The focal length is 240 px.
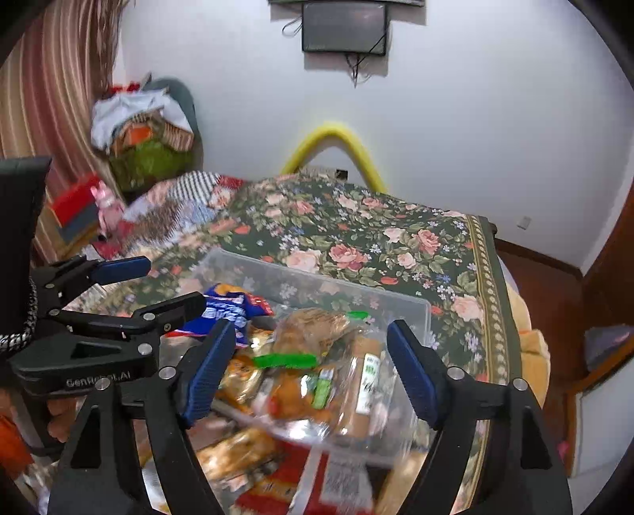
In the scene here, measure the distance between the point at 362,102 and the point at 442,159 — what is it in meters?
0.514

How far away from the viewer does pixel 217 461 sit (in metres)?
0.146

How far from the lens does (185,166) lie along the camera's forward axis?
54.88 inches

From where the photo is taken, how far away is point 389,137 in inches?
43.36

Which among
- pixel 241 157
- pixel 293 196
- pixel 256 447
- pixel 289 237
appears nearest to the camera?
pixel 256 447

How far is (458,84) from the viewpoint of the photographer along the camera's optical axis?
0.771 metres

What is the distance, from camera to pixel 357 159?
4.065 ft

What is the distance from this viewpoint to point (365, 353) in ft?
0.738

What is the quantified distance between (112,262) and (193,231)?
1.170ft

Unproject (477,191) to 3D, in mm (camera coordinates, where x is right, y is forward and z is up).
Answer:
(959, 1117, 405)

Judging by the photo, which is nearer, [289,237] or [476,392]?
[476,392]

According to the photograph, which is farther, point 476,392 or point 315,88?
point 315,88

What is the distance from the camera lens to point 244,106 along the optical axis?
117.5cm

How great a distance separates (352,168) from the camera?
1.292 m

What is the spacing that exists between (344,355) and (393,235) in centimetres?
29.3

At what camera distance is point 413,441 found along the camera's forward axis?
0.184 meters

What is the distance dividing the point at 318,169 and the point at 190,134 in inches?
32.52

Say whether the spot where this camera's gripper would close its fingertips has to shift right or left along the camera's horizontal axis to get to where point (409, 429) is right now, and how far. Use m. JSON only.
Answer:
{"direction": "right", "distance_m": 0.076}

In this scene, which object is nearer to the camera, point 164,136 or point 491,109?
point 491,109

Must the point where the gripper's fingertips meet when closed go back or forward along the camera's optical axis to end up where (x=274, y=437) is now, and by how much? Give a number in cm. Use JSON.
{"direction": "forward", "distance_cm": 3.6}

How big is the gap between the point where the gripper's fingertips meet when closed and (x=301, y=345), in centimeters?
8.1

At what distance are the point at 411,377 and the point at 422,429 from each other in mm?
186

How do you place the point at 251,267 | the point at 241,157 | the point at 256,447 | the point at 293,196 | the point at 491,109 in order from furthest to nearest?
the point at 241,157 → the point at 491,109 → the point at 293,196 → the point at 251,267 → the point at 256,447

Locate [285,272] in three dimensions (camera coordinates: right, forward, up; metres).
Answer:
(-0.025, 0.257, -0.010)

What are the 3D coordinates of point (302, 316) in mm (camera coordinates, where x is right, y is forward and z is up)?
(-7, 230, -51)

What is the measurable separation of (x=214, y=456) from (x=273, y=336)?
0.423ft

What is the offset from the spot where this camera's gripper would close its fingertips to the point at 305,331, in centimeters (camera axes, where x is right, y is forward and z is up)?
(-0.5, 8.5, -2.5)
